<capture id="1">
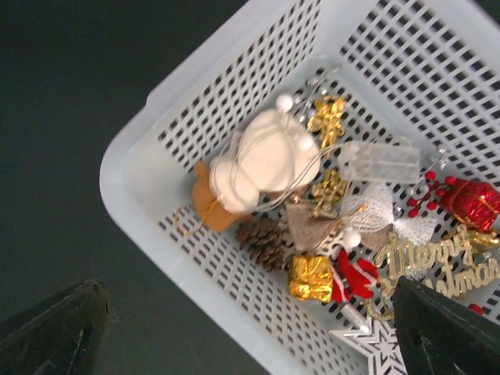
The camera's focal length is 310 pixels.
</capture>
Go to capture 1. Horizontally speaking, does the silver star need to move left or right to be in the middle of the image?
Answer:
left
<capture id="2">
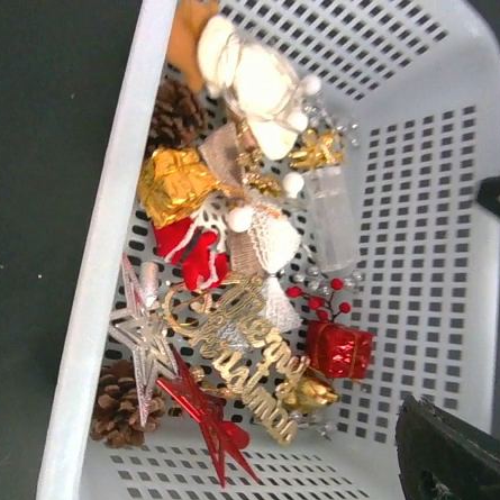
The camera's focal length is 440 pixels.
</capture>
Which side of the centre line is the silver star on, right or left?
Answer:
left
